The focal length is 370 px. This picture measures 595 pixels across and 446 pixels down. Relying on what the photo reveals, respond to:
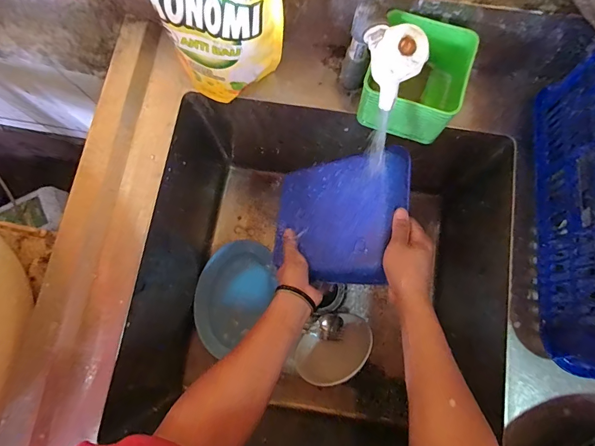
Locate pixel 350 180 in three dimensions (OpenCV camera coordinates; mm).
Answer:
(80, -64, 547)

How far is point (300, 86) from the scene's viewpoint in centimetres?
55.3

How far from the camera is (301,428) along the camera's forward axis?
600mm

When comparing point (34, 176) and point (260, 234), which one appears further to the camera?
point (34, 176)

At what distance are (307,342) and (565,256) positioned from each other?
18.74 inches

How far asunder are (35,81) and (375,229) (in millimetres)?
855

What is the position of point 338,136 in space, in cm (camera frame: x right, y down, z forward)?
(7.0, -14.5, 61.1)

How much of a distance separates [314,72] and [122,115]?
0.942 feet

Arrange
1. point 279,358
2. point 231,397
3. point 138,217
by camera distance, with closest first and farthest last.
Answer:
point 231,397 → point 279,358 → point 138,217

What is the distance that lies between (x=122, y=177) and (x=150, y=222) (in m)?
0.078

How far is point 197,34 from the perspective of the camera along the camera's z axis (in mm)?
444

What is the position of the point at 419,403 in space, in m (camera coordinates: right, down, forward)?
(0.127, 0.187, 0.373)

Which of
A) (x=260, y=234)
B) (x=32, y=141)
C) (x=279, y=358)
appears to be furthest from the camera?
(x=32, y=141)

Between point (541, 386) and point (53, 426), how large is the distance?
1.977ft

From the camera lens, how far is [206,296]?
2.426 feet

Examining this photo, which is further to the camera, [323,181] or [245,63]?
[323,181]

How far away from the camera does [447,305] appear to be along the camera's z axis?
2.245ft

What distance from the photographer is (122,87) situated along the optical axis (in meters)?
0.545

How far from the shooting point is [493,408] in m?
0.478

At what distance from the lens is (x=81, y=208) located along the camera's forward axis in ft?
1.670

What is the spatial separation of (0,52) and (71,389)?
638 mm

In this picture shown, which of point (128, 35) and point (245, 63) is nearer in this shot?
point (245, 63)

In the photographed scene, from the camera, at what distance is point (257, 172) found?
805 millimetres
